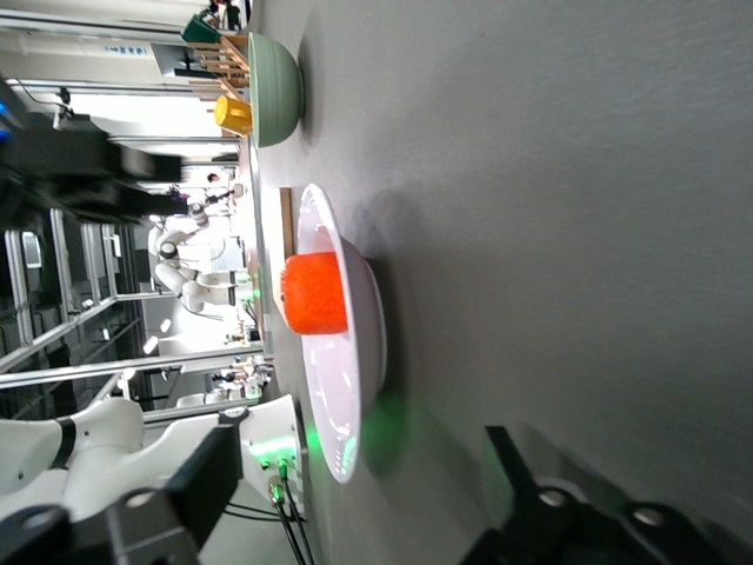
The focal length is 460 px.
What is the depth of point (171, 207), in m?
0.493
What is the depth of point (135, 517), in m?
0.100
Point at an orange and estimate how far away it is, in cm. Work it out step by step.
Position in the image: (314, 294)
Edges: (308, 254), (317, 333)
Span in pixels = √((317 − 308)² + (333 − 254)²) = 80 px
Real span ≈ 5.8 cm
Distance = focal length × real span ÷ span in pixels = 460 × 5.8 ÷ 80 = 33.4 cm
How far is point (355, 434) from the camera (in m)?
0.254
